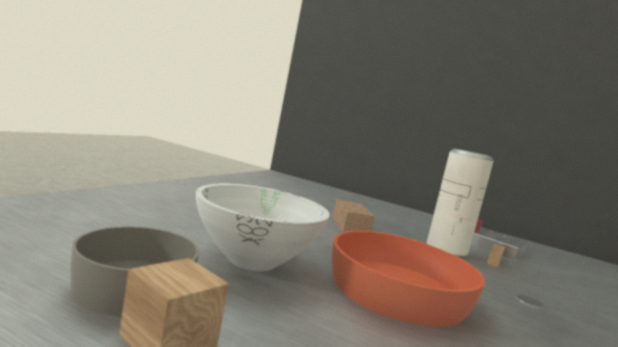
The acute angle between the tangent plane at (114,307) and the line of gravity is 8°.
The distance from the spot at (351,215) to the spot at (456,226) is 13.2 cm.
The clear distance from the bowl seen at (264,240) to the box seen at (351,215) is 12.7 cm.
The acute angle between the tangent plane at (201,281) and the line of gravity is 90°.
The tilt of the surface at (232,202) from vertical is 26°.
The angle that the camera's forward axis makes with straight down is 82°.
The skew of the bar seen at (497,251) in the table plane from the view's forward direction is 29°.
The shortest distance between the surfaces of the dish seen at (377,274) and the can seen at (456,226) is 10.2 cm.
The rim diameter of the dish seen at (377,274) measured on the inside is 12.9 cm.
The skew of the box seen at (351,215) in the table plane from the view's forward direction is 11°.
